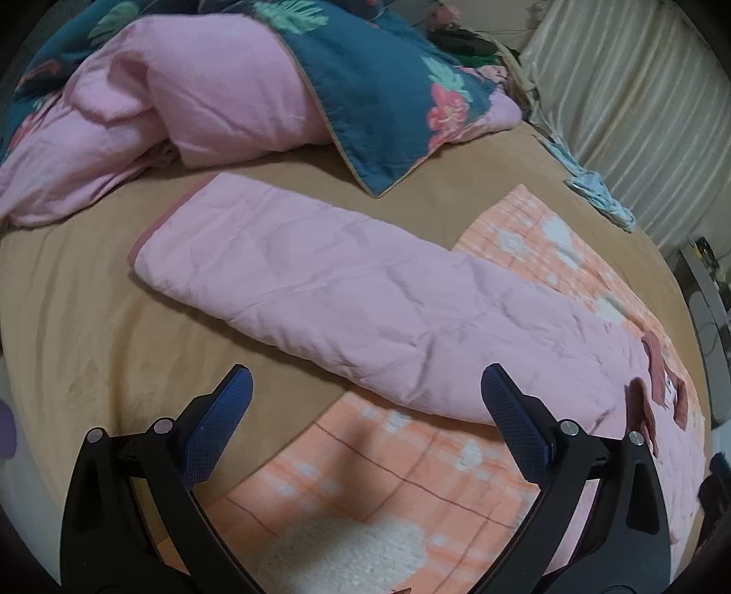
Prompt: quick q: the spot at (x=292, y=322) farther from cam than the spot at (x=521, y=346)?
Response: no

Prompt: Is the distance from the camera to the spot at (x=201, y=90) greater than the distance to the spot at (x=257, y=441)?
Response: yes

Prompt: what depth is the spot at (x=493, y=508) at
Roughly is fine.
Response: 6 in

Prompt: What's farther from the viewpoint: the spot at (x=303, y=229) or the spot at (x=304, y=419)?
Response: the spot at (x=303, y=229)

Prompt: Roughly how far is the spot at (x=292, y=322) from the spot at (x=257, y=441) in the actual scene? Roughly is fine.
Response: 3 in

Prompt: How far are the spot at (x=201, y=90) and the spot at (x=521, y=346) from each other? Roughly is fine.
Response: 15 in

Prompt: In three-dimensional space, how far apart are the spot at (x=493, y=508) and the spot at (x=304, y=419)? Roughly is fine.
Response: 6 in

